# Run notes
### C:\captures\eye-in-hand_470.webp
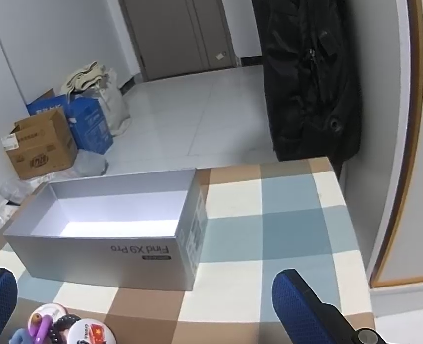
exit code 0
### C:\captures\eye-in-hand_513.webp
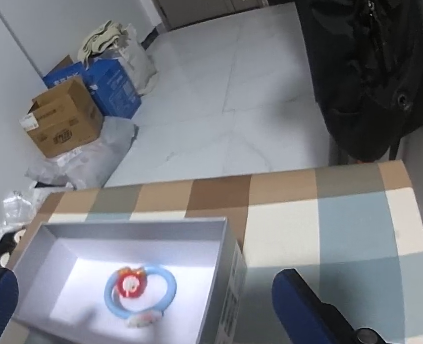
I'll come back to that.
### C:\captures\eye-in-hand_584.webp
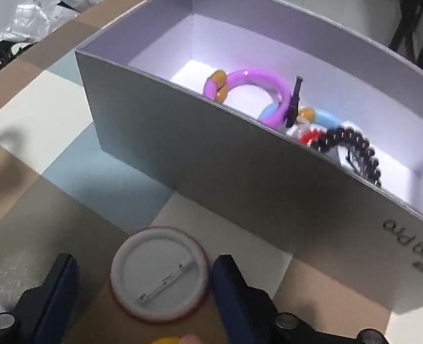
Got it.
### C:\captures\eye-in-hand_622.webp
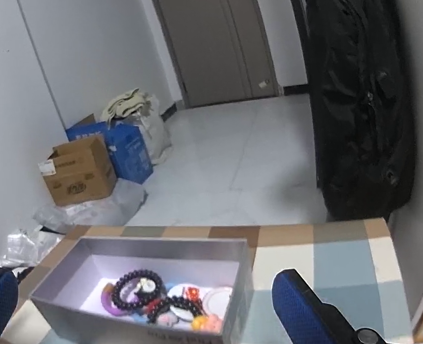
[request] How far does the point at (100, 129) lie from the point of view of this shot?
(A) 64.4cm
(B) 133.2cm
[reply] B
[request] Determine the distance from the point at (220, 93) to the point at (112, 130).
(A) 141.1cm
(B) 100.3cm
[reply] A
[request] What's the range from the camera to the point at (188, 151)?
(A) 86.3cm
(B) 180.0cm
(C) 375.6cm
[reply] B
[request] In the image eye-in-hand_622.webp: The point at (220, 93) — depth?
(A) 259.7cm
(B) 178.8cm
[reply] A
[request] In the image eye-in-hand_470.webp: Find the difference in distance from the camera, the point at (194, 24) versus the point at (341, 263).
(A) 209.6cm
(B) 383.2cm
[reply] A
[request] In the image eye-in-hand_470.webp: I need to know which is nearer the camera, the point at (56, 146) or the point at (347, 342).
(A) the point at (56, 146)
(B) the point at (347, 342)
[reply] B
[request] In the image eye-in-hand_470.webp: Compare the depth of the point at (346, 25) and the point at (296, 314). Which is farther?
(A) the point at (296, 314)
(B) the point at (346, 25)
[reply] B
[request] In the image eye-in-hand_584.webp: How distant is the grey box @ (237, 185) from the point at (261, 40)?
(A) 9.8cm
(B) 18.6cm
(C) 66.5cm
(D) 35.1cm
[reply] A
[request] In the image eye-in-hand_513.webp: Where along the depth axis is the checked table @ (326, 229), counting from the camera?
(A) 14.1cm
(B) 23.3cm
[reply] B
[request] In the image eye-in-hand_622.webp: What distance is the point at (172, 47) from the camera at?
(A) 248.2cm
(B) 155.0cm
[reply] A
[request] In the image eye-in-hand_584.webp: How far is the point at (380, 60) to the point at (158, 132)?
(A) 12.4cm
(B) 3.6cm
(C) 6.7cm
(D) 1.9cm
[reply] A
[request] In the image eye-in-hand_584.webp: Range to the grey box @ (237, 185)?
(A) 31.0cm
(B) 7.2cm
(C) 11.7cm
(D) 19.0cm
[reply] C
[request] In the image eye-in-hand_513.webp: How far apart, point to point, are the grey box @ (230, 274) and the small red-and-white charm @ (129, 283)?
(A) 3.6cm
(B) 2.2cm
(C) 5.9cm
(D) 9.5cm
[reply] D
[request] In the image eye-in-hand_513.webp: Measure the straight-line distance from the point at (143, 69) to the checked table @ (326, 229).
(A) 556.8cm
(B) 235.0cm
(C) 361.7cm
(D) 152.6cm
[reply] D
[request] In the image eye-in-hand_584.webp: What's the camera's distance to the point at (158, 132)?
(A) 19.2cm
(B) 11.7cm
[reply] B
